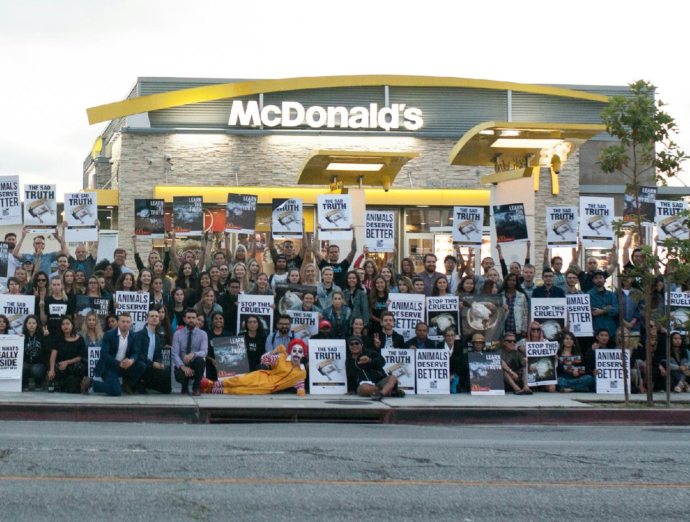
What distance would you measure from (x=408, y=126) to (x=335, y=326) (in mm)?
16238

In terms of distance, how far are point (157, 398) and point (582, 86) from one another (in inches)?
912

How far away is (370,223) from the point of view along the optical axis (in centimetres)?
1616

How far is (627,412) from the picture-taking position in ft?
42.5

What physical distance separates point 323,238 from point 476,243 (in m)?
2.88

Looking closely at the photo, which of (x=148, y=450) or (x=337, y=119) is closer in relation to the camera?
(x=148, y=450)

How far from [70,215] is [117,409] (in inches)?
198

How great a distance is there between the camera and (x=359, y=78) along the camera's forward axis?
96.2 ft

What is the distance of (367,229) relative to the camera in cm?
1612

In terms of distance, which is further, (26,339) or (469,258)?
(469,258)

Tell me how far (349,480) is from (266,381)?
661 cm

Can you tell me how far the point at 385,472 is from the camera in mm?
7840

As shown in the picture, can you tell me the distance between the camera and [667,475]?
8008 millimetres

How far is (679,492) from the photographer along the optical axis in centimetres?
730

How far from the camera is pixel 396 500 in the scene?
22.3 feet

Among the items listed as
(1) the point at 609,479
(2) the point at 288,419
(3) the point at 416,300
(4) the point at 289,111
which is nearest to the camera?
(1) the point at 609,479

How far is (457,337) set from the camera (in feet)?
48.4

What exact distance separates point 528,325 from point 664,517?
8.60m

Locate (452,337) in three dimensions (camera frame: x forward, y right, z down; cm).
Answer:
(1462, 175, 125)

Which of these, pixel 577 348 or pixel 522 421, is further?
pixel 577 348

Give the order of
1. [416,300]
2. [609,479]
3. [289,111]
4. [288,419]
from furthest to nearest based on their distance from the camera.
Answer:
[289,111] → [416,300] → [288,419] → [609,479]

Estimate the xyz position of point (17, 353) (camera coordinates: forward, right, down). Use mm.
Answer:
(13453, -4898, 1384)

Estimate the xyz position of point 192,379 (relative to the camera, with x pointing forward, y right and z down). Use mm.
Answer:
(13672, -2319, 1798)
